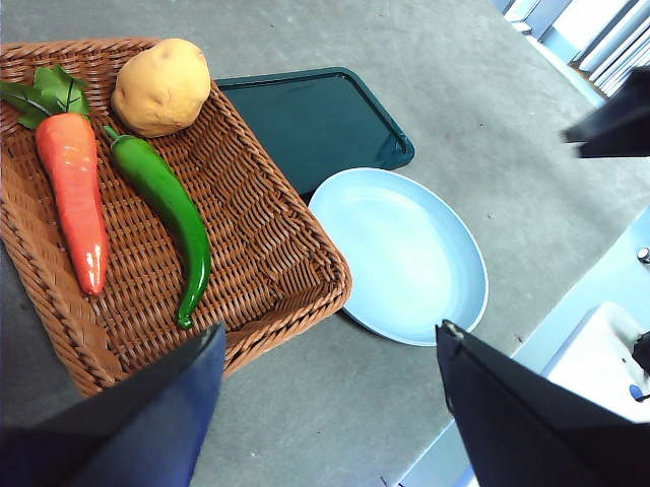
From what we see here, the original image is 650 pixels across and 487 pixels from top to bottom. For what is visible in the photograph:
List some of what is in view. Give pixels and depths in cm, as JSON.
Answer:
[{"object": "dark green tray", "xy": [314, 121], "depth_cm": 53.0}, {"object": "tan potato", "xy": [160, 87], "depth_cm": 35.9}, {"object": "dark-green pepper", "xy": [167, 216], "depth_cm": 35.3}, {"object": "orange-red carrot", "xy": [73, 198], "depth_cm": 32.3}, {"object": "brown wicker basket", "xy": [274, 266], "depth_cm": 38.2}]

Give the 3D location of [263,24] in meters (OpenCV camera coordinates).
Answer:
(-0.089, -0.282, 0.594)

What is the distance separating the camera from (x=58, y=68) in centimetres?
35.8

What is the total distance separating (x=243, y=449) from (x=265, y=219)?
0.174 meters

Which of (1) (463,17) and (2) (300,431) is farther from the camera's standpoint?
(1) (463,17)

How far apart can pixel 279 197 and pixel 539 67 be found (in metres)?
0.738

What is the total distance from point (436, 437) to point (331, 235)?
0.199 metres

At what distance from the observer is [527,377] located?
0.311ft

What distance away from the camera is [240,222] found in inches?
15.49

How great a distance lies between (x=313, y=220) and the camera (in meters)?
0.367

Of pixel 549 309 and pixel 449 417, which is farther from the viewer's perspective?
pixel 549 309

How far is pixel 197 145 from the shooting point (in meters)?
0.410

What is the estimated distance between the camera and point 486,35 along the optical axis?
867mm

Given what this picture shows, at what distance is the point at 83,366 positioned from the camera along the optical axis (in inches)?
9.95

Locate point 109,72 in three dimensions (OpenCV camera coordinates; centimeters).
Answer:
(-19.1, -14.7, 39.6)

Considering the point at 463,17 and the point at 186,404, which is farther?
the point at 463,17

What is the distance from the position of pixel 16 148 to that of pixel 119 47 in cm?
11.7

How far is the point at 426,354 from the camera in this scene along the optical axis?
42.1cm
